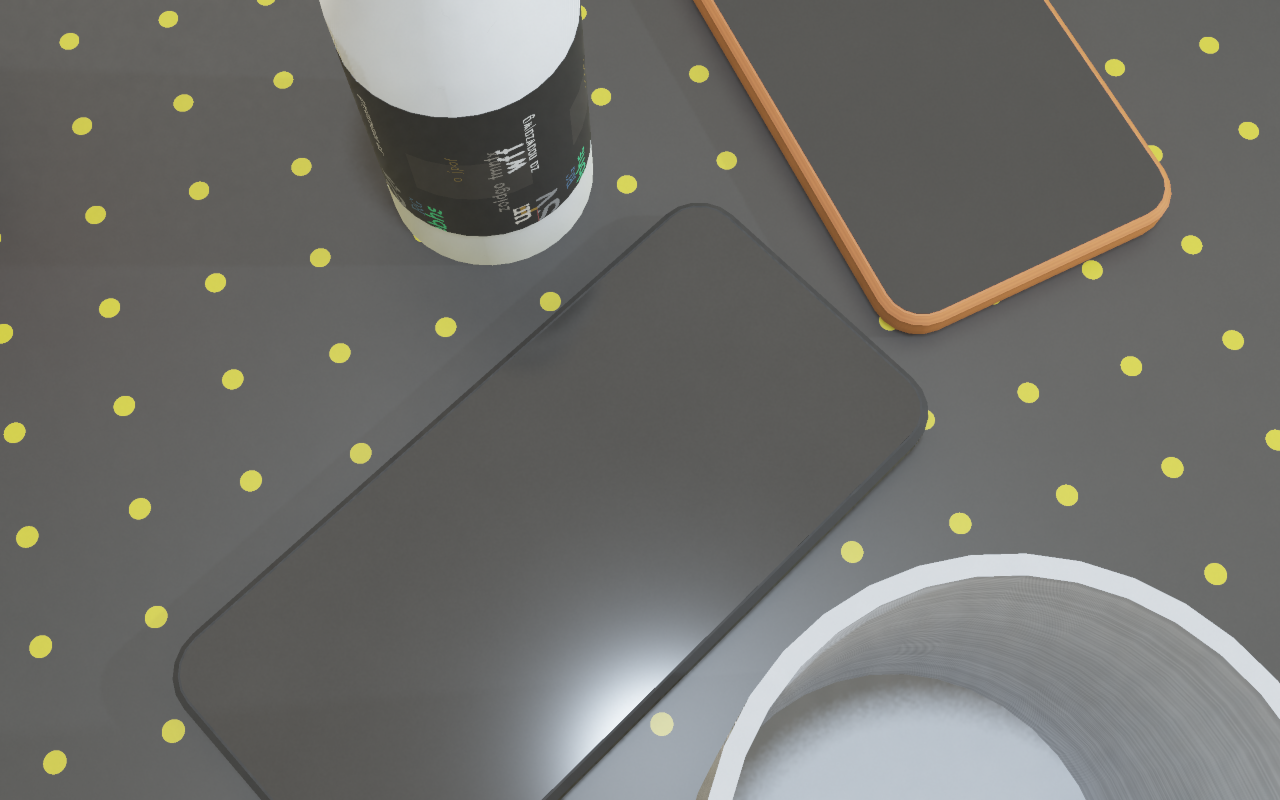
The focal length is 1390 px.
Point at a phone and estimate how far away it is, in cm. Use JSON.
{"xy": [558, 535], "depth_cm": 28.3}
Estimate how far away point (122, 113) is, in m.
0.33
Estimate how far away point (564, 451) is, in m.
0.29
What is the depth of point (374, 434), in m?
0.30
